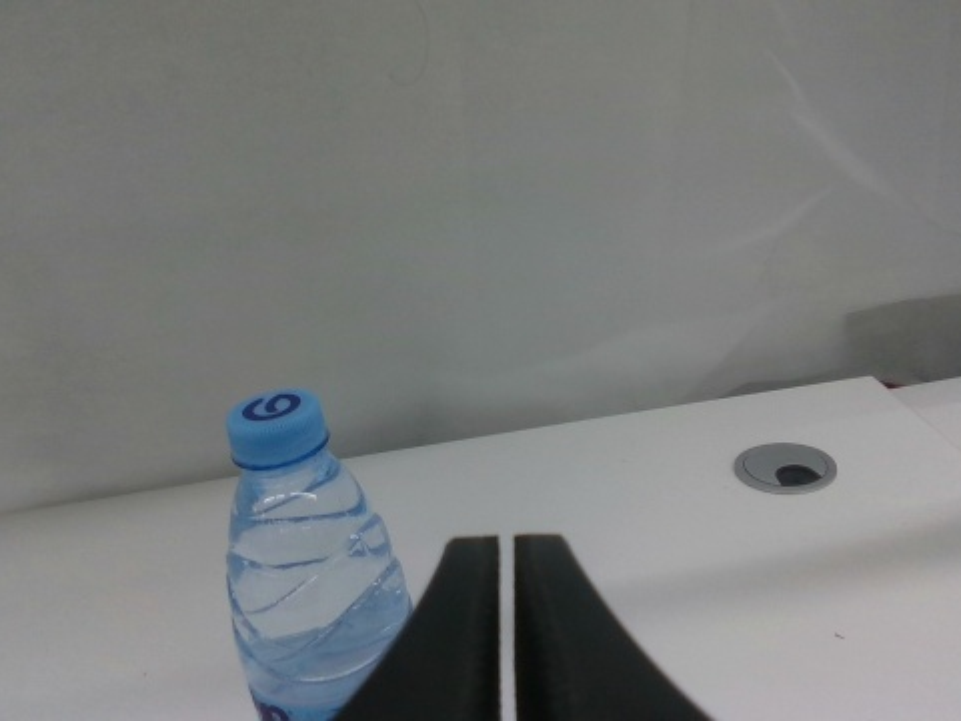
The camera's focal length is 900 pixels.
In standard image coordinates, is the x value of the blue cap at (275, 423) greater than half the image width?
no
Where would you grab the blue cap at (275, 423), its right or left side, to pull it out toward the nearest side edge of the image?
left
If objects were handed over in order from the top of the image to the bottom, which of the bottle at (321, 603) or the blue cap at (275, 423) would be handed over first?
the blue cap
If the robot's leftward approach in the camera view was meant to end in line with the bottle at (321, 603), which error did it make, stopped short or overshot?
stopped short
